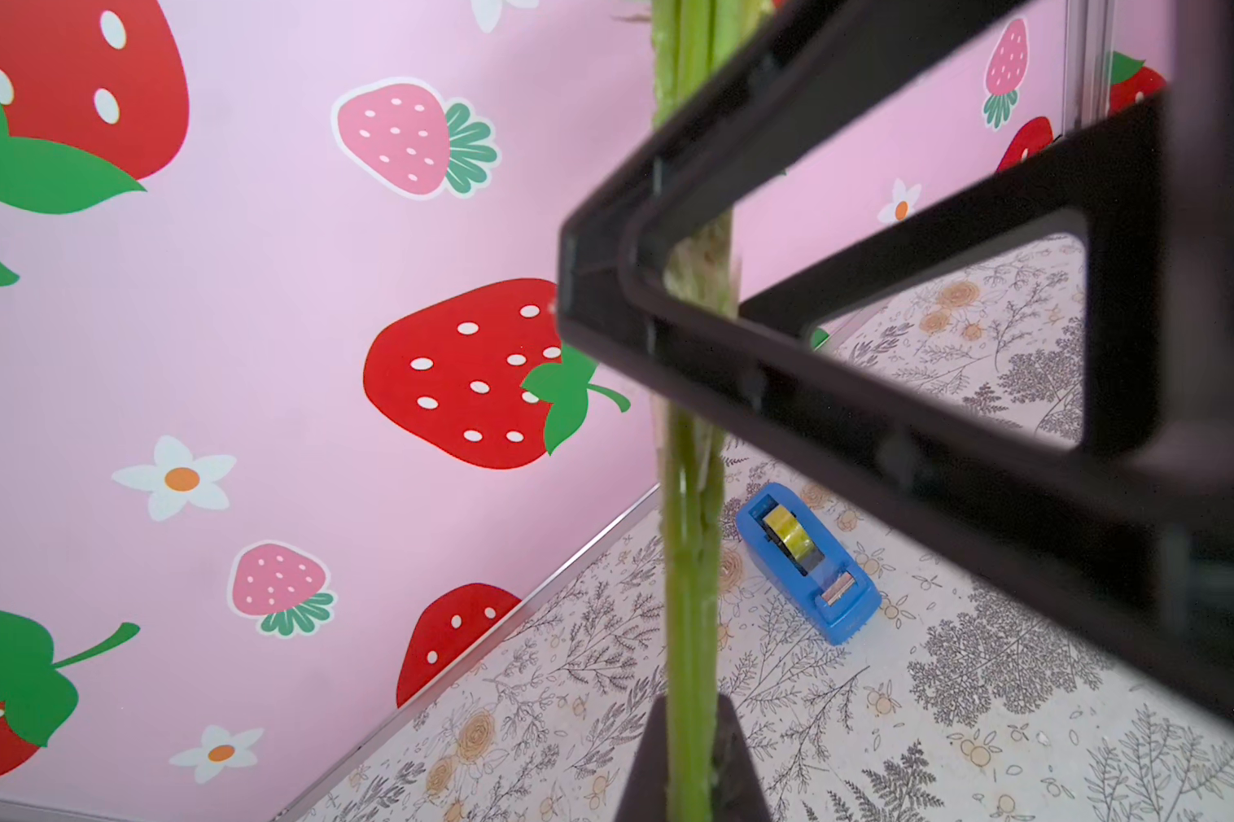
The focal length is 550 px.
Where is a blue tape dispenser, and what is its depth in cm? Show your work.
Position in the image: (807, 563)
Edges: (750, 500), (862, 624)
Apparent size = sqrt((862 - 750)^2 + (624 - 500)^2) = 167 px
Actual size: about 12.1 cm
Distance from the camera = focal length * actual size / apparent size = 550 * 12.1 / 167 = 39.9 cm
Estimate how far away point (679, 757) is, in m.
0.07
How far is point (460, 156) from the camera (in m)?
0.35
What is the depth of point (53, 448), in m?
0.31
